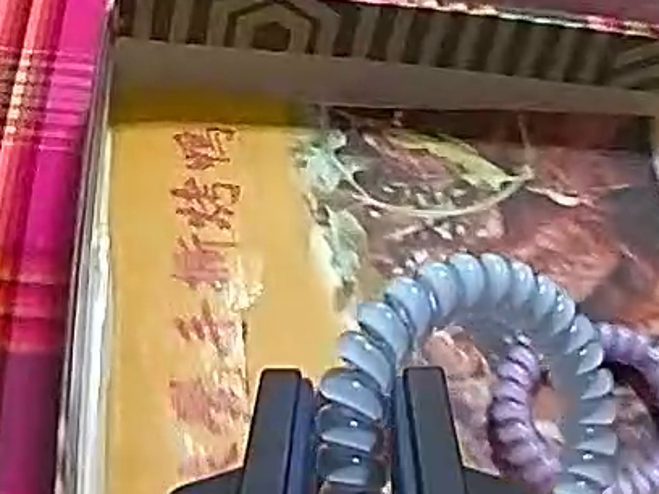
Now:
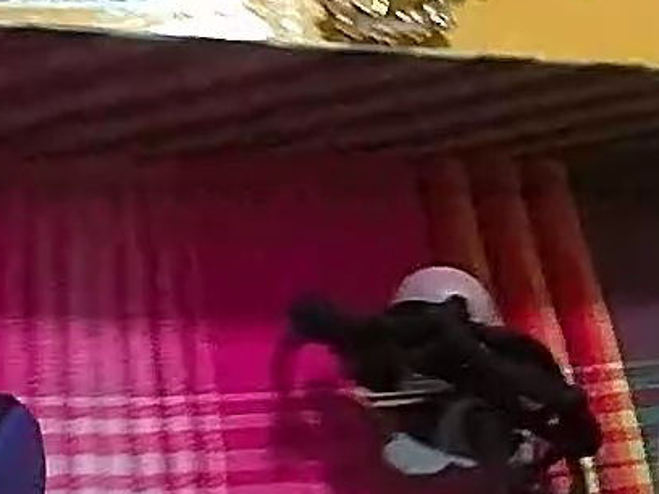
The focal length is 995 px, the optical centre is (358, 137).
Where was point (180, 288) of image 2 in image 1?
out of view
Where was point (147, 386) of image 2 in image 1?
out of view
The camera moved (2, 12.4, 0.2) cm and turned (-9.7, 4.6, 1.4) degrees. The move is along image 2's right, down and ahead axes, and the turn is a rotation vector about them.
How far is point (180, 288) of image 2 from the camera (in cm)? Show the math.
In image 1: out of view, so can't triangulate
Estimated depth ≈ 14.9 cm
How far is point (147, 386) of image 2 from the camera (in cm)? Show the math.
In image 1: out of view, so can't triangulate
Estimated depth ≈ 13.8 cm
